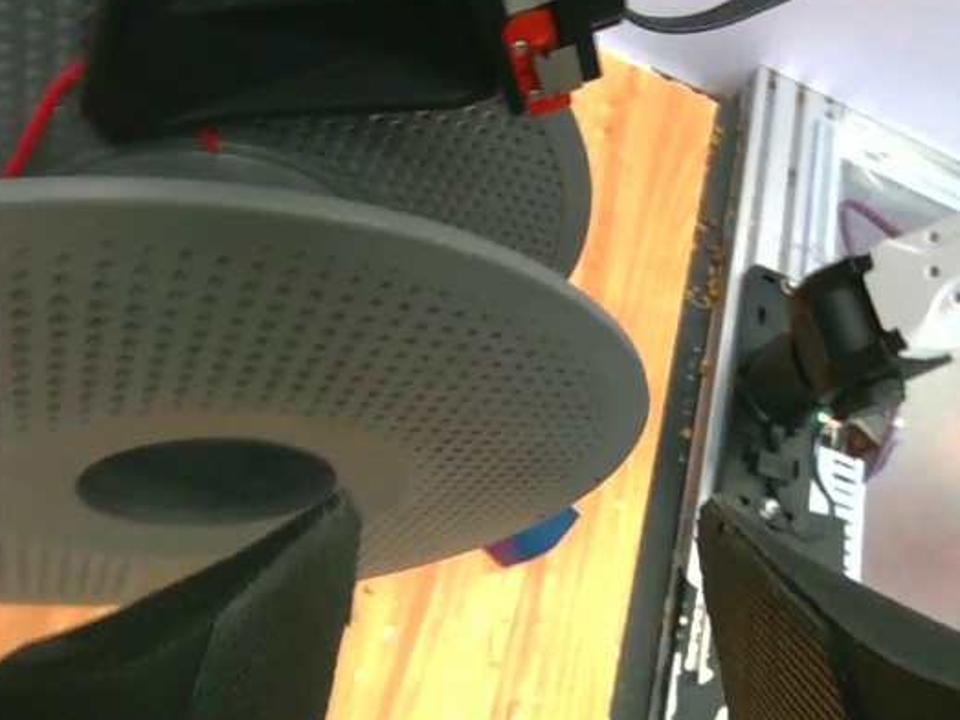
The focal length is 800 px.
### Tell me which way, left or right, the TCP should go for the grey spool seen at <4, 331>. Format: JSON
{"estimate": "left"}

